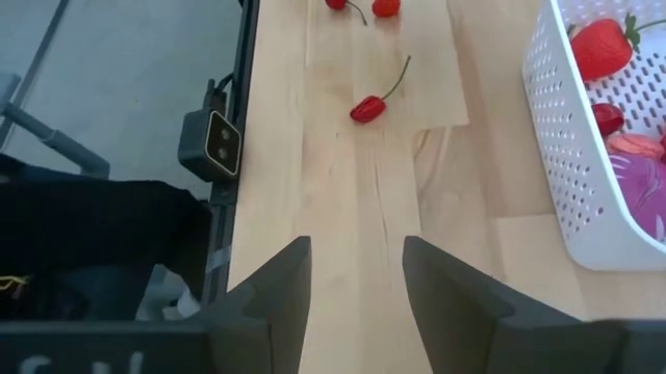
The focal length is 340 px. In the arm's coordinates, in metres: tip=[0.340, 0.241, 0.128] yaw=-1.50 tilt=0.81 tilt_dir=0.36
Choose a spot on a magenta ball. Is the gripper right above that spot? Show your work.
Magenta ball: pixel (649, 203)
Going straight down, the gripper lands at: (402, 293)
Offset right in the picture: about 0.133 m
Offset up in the picture: about 0.036 m
Picture right, in the arm's axes = (cos(yaw), sin(yaw)) = (cos(-1.50), sin(-1.50)) = (0.071, -0.997)
Picture up, in the arm's axes = (-sin(yaw), cos(yaw)) = (0.997, 0.071)
Move = offset right * picture right + offset up * picture up = 0.133 * (0.071, -0.997) + 0.036 * (0.997, 0.071) = (0.045, -0.130) m
Goal = tip + move = (0.340, 0.241) + (0.045, -0.130) = (0.385, 0.111) m
Length of the move = sqrt(0.045^2 + (-0.130)^2) = 0.138 m
Lined up (within 0.02 m)? 0.138 >= 0.02, so no
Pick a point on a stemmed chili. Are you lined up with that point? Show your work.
Stemmed chili: pixel (366, 107)
Going straight down, the gripper lands at: (402, 293)
Offset right in the picture: about -0.017 m
Offset up in the picture: about 0.149 m
Picture right, in the arm's axes = (cos(yaw), sin(yaw)) = (cos(-1.50), sin(-1.50)) = (0.071, -0.997)
Picture up, in the arm's axes = (-sin(yaw), cos(yaw)) = (0.997, 0.071)
Move = offset right * picture right + offset up * picture up = -0.017 * (0.071, -0.997) + 0.149 * (0.997, 0.071) = (0.147, 0.028) m
Goal = tip + move = (0.340, 0.241) + (0.147, 0.028) = (0.487, 0.269) m
Length of the move = sqrt(0.147^2 + 0.028^2) = 0.150 m
Lined up (within 0.02 m)? 0.150 >= 0.02, so no
